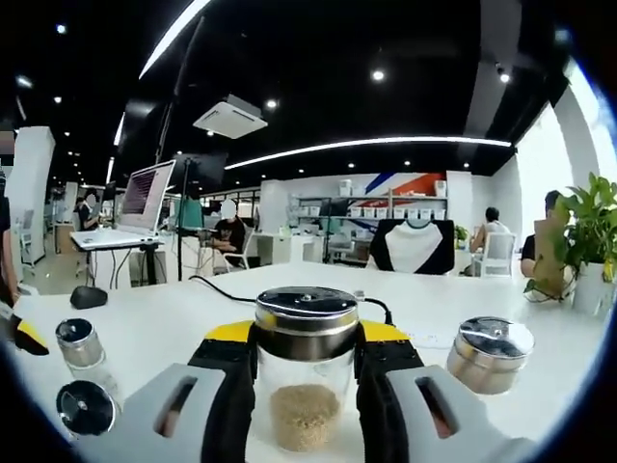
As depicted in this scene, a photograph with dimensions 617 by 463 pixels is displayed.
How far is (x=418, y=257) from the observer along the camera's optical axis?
2.653 feet

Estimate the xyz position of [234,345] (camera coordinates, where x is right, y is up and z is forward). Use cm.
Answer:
(-3.1, -5.0, 7.4)

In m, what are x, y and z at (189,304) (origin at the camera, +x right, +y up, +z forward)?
(-0.226, -0.142, 0.331)

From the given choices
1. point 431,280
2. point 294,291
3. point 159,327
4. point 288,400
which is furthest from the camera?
point 431,280

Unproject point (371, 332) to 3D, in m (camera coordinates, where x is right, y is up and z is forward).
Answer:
(0.033, -0.050, 0.089)

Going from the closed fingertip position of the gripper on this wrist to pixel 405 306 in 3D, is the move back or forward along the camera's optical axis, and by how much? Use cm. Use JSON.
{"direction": "forward", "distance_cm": 26.3}

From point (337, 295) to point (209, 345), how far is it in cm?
7.3

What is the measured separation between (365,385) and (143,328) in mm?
312

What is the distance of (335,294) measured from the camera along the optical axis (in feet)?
0.369

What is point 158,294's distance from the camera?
338 millimetres

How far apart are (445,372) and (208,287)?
0.495 m

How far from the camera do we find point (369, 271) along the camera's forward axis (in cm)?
77.2

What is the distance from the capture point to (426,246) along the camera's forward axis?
2.635ft

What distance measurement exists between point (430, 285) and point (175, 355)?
0.669m

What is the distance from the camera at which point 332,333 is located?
8.4 cm

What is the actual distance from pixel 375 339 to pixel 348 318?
1.7 cm

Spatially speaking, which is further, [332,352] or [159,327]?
[159,327]

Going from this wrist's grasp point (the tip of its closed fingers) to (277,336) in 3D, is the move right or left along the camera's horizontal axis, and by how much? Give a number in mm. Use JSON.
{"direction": "left", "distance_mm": 25}

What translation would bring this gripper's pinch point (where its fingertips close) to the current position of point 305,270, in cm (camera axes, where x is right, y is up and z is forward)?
(-1.5, -9.0, 61.9)

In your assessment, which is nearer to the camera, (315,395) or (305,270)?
(315,395)

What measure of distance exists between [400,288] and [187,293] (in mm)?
549

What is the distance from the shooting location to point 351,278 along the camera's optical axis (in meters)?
0.649

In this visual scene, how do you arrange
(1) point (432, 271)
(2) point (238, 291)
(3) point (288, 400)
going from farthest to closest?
(1) point (432, 271), (2) point (238, 291), (3) point (288, 400)

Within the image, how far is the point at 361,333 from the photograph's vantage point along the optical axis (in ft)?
0.305

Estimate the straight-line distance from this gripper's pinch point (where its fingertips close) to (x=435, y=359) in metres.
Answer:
0.202

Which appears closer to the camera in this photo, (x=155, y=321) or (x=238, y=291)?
(x=155, y=321)

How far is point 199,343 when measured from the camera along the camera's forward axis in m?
0.214
